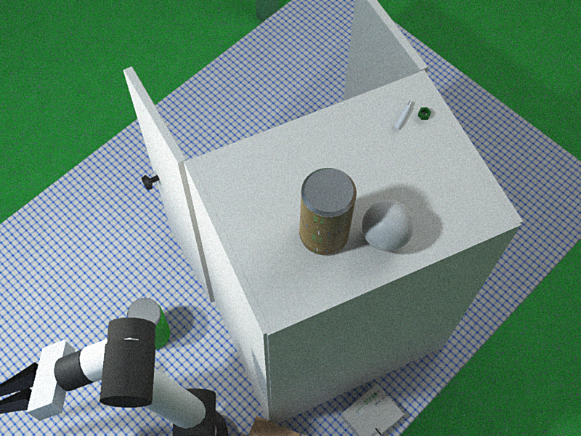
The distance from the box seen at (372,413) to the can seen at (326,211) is 67cm.
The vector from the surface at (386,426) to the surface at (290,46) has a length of 92cm.
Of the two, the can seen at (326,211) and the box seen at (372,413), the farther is the box.
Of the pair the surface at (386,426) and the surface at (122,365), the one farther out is the surface at (386,426).
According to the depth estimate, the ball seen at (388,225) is 97cm from the camera.
